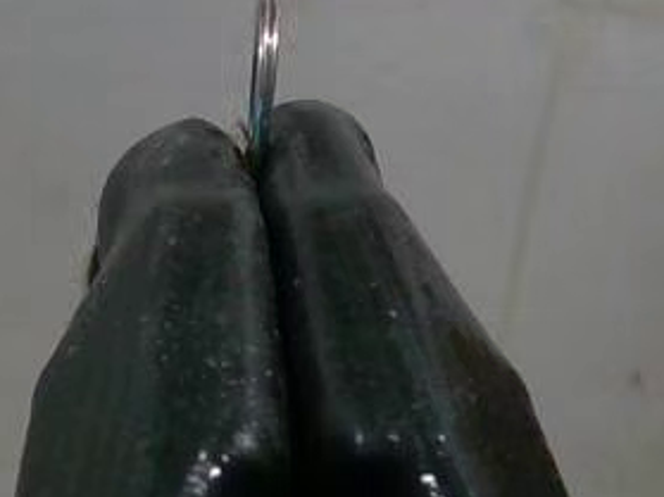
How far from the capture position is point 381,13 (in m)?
0.786

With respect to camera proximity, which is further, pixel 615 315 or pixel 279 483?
pixel 615 315

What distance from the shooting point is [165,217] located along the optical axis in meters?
0.071

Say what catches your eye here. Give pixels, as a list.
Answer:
- metal key ring [270,60]

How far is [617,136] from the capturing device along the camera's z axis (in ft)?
2.835

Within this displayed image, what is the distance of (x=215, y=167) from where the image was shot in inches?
3.15

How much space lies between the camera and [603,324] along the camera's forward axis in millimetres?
934

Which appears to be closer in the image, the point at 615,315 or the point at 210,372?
the point at 210,372

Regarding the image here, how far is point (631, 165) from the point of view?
2.874ft

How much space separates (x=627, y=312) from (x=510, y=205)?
15.4 cm

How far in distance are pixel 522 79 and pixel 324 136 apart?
770mm

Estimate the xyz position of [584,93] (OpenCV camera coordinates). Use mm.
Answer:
(210, -133, 844)

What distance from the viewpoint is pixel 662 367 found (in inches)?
37.81

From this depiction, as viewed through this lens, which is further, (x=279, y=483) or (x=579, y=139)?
(x=579, y=139)

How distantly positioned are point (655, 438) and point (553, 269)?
0.681 feet

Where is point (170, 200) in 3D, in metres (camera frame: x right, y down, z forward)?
(-0.012, -0.004, 0.073)

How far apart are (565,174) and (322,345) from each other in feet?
2.732

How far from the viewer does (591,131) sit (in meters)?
0.859
